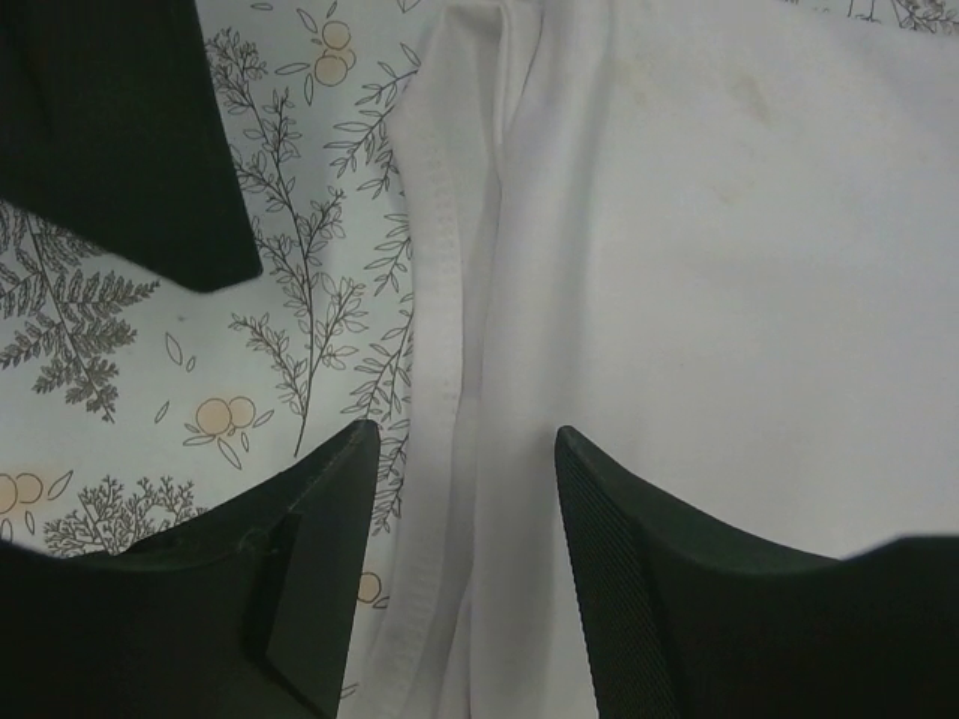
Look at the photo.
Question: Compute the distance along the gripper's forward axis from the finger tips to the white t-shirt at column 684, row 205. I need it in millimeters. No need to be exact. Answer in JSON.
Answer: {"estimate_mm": 67}

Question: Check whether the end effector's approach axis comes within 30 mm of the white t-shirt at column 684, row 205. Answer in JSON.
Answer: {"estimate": false}

